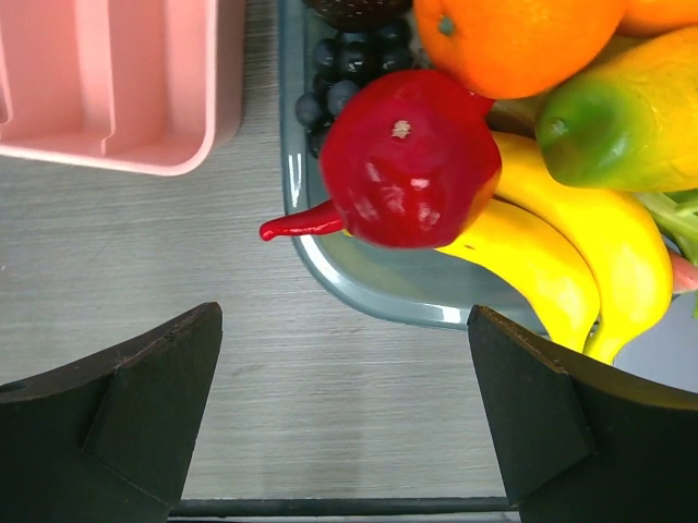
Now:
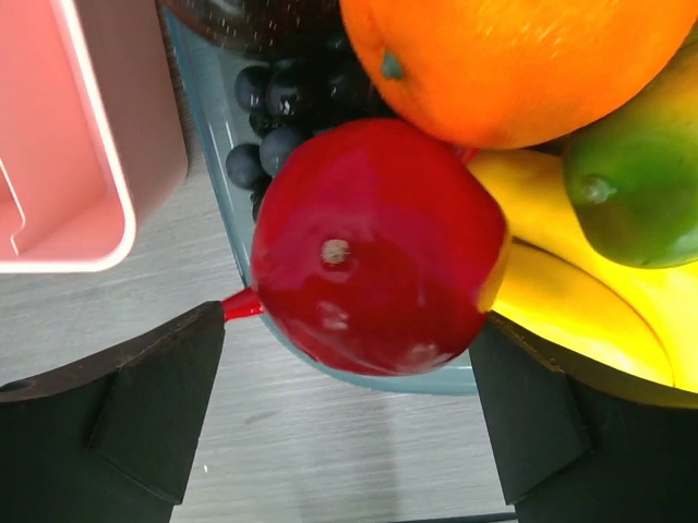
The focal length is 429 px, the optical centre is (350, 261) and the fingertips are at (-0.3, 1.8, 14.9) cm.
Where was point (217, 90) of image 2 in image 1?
[298, 52]
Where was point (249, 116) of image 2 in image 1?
[317, 74]
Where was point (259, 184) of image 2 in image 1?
[319, 122]
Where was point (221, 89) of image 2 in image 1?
[302, 52]
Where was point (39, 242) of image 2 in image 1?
[122, 152]
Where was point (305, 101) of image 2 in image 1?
[365, 66]
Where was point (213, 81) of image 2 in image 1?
[298, 44]
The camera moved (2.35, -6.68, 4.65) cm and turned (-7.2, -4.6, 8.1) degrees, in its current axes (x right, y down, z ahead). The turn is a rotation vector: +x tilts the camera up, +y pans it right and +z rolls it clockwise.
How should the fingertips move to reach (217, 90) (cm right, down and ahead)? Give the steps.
Same point in image 1: (298, 52)
Lens distortion: small
Corrected for the turn = (298, 52) rotated by (7.2, 4.6, -8.1) degrees = (296, -9)
Disparity in y = -9 - 90 = -99 px
Pixels from centre = -9 - 261 = -270 px
Depth = (focal length * move down - pixels from centre * move ahead) / disparity = (429 * (-6.68) - (-270) * 4.65) / (-99) = (-2865.72 - (-1255.5)) / (-99) = -1610.22 / (-99) = 16.3 cm
Right of the camera = (x - centre x) * depth / focal length = (217 - 350) * 16.3 / 429 = -5.1 cm
Down from the camera = (y - centre y) * depth / focal length = (90 - 261) * 16.3 / 429 = -6.5 cm
From the fingertips = (right, down, depth) - fingertips = (-5.1, -6.5, 16.3) - (-0.3, 1.8, 14.9) = (-4.8, -8.3, 1.4) cm
Between the fingers? no
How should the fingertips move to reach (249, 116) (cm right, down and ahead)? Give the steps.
Same point in image 1: (317, 74)
Lens distortion: small
Corrected for the turn = (317, 74) rotated by (7.2, 4.6, -8.1) degrees = (319, 12)
Disparity in y = 12 - 116 = -104 px
Pixels from centre = 12 - 261 = -249 px
Depth = (focal length * move down - pixels from centre * move ahead) / disparity = (429 * (-6.68) - (-249) * 4.65) / (-104) = (-2865.72 - (-1157.85)) / (-104) = -1707.87 / (-104) = 16.4 cm
Right of the camera = (x - centre x) * depth / focal length = (249 - 350) * 16.4 / 429 = -3.9 cm
Down from the camera = (y - centre y) * depth / focal length = (116 - 261) * 16.4 / 429 = -5.5 cm
From the fingertips = (right, down, depth) - fingertips = (-3.9, -5.5, 16.4) - (-0.3, 1.8, 14.9) = (-3.6, -7.3, 1.5) cm
Between the fingers? no
